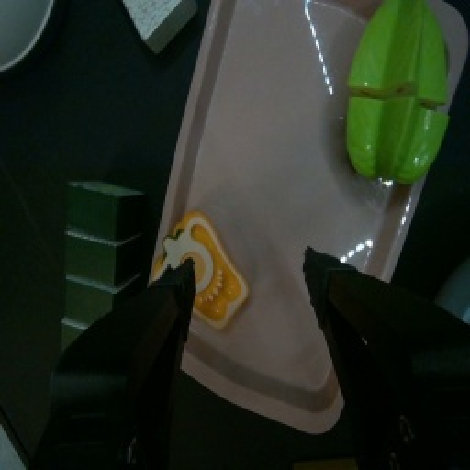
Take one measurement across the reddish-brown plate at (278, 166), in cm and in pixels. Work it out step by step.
Real size ~ 14.5 cm
Opposite edges: (171, 175), (406, 232)
Apparent size = sqrt((406 - 171)**2 + (232 - 175)**2) = 242 px
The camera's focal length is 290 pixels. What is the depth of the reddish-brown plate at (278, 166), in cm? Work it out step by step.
Depth = focal length * real size / apparent size = 290 * 14.5 / 242 = 17.4 cm
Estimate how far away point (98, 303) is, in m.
0.169
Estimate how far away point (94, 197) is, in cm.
16.3
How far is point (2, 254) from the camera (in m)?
0.215
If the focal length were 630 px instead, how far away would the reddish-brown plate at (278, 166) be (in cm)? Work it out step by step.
Depth = focal length * real size / apparent size = 630 * 14.5 / 242 = 37.7 cm
